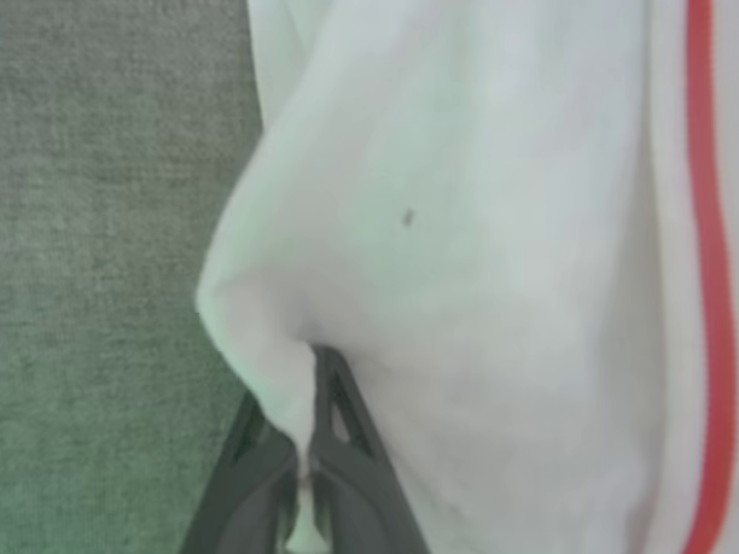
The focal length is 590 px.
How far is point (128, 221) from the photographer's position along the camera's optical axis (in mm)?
85

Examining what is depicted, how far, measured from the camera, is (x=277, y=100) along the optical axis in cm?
8.5

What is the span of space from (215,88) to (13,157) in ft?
0.10

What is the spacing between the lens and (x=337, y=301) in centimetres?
8.7

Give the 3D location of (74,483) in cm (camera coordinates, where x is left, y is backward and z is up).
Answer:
(4.5, -8.7, -3.2)

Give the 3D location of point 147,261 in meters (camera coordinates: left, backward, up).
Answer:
(0.033, -0.086, 0.002)

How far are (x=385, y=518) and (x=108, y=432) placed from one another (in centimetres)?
4.6

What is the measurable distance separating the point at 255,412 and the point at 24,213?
4.4 centimetres

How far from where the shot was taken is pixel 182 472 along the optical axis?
90 mm

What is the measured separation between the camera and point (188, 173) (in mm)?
86

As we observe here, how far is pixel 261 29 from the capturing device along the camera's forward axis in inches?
3.34

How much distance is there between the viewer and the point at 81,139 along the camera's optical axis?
0.08m

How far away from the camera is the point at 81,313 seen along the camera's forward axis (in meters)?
0.08

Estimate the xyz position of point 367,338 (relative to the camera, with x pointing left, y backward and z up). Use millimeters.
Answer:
(0, -89, -9)

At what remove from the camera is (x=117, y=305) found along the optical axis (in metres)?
0.09
